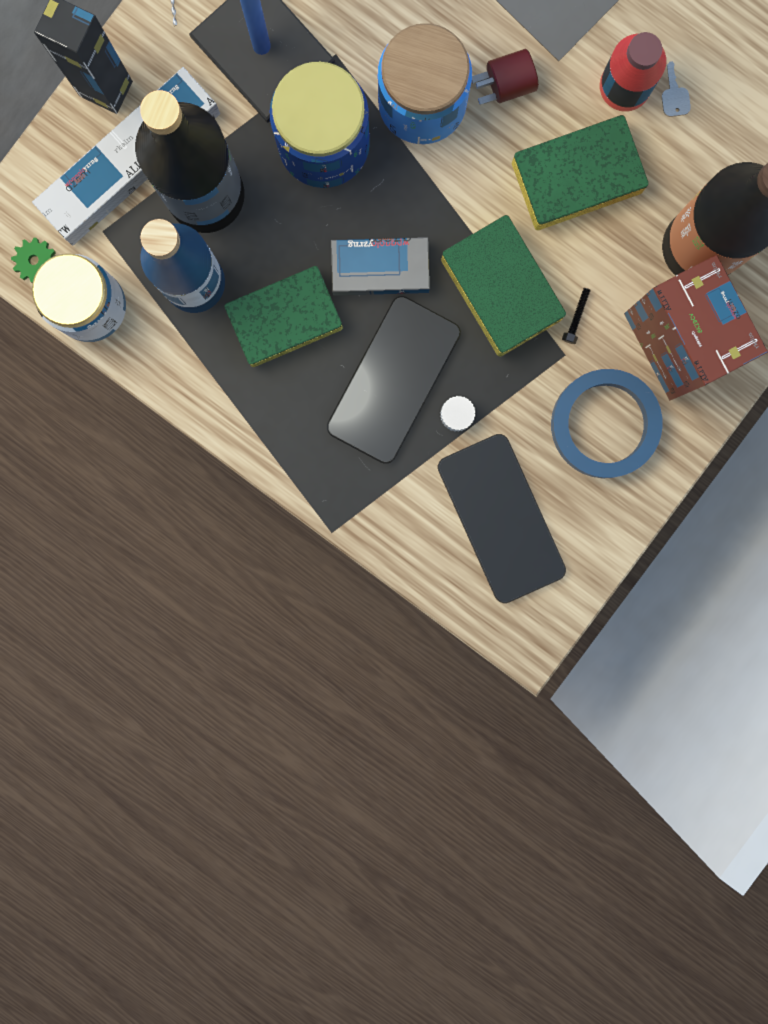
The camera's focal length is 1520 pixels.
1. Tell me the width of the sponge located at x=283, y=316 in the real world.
6 centimeters, roughly.
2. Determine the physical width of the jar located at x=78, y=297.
Around 7 centimeters across.
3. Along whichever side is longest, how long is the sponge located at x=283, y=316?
Best guess, 10 centimeters.
